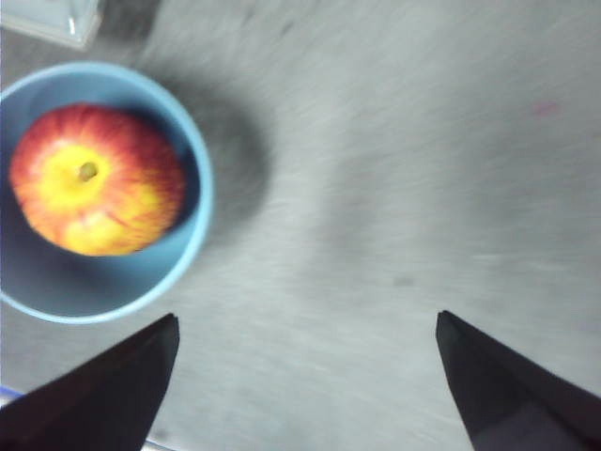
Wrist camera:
| the spot at (429, 86) distance to camera | 250 mm. |
| depth reading for the spot at (339, 178) | 248 mm. |
| camera depth of the spot at (208, 308) | 244 mm. |
| the spot at (216, 32) vs the spot at (56, 229) nearer | The spot at (56, 229). |
| camera-to-spot at (420, 395) distance | 237 mm. |
| Distance (the spot at (339, 178), the spot at (216, 32)) | 116 mm. |
